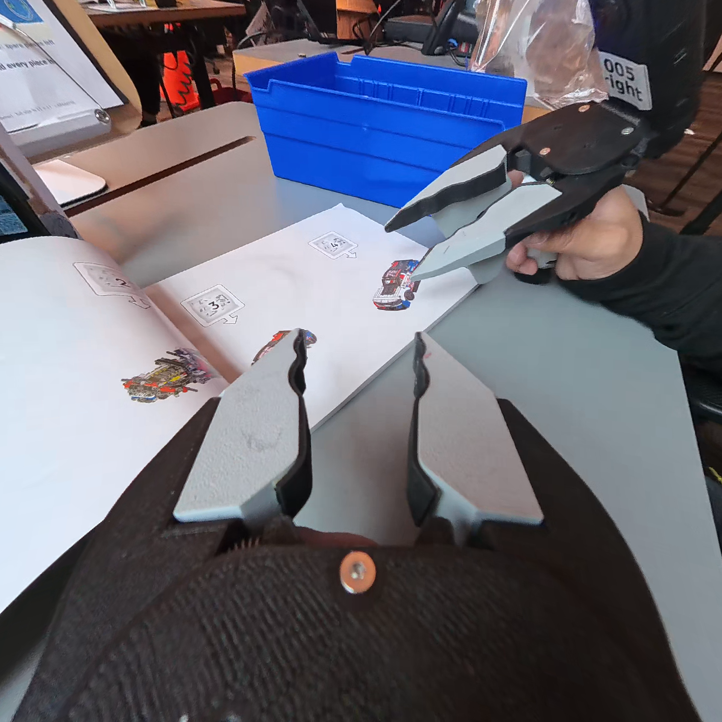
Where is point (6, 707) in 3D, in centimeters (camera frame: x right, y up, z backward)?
(-13.2, -12.9, -11.3)

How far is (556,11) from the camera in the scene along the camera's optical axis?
45.5cm

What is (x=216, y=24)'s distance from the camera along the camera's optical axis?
1.530 meters

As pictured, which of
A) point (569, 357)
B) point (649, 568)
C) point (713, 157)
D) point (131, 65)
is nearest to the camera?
point (649, 568)

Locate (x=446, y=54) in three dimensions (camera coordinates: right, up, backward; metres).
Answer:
(0.190, 0.679, -0.671)

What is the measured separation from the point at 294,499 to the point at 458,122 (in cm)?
34.5

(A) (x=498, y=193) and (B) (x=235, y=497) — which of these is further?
(A) (x=498, y=193)

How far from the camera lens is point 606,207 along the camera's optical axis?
21.2cm

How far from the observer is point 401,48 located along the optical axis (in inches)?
27.13

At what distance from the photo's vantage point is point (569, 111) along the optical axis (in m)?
0.207

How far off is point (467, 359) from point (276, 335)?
0.144 metres

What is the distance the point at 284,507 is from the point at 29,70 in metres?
0.453

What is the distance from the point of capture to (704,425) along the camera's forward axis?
942 mm

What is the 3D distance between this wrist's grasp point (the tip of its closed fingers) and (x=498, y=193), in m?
0.184

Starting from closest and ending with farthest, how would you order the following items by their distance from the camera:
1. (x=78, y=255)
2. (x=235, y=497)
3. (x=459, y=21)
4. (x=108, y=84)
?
(x=235, y=497) → (x=78, y=255) → (x=108, y=84) → (x=459, y=21)

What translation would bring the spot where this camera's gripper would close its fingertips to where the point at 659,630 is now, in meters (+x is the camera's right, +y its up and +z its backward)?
(0.046, -0.057, 0.105)

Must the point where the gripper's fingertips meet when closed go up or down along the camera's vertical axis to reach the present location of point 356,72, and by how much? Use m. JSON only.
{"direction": "up", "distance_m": 0.412}

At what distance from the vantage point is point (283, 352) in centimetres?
11.3

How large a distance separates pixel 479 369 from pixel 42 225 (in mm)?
330

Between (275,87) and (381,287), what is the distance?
0.255 meters

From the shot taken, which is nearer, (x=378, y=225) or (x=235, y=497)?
(x=235, y=497)

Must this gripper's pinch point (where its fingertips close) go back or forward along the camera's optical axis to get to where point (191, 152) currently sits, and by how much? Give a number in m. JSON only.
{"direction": "forward", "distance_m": 0.297}

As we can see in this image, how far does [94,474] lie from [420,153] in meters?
0.363

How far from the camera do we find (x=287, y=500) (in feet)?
0.231

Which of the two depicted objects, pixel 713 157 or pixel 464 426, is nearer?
pixel 464 426

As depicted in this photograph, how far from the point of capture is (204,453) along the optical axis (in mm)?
74

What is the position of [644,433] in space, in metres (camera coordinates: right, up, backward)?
(0.186, -0.047, -0.199)
